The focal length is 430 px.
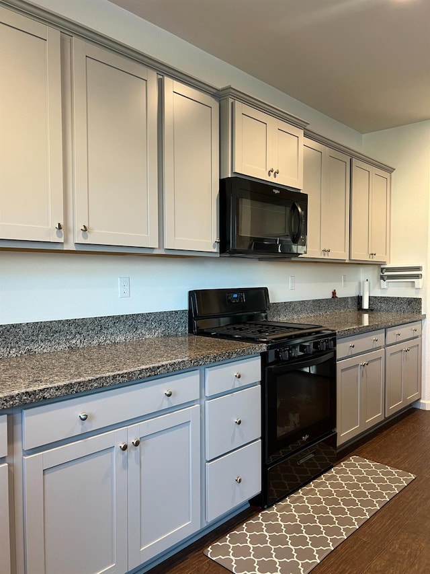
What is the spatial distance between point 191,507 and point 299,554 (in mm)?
551

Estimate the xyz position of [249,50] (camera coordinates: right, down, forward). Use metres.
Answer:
(0.22, -1.49, 2.70)

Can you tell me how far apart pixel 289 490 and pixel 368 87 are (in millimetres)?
2885

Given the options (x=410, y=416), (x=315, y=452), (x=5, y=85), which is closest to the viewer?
(x=5, y=85)

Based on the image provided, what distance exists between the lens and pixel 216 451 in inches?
78.8

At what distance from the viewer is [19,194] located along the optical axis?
5.33 feet

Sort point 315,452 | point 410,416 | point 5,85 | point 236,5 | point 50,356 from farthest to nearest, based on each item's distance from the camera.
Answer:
point 410,416 → point 315,452 → point 236,5 → point 50,356 → point 5,85

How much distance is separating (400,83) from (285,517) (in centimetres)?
304

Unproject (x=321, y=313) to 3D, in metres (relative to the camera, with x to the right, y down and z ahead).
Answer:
(0.96, 0.24, 3.86)

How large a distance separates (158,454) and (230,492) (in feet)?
1.79

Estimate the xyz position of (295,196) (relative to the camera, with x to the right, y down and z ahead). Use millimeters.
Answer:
(547, -613, 2918)

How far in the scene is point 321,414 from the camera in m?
2.66

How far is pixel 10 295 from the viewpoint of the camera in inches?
74.0

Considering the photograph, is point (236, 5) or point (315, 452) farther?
point (315, 452)

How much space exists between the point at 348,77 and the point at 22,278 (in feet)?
8.51

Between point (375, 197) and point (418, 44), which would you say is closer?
point (418, 44)

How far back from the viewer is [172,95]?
217 cm

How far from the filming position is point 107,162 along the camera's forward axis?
1.92m

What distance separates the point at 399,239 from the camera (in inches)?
167

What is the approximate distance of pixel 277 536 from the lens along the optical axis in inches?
81.2

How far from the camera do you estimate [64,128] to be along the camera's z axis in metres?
1.78

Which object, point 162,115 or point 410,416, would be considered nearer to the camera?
point 162,115

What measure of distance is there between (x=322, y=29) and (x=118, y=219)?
164cm
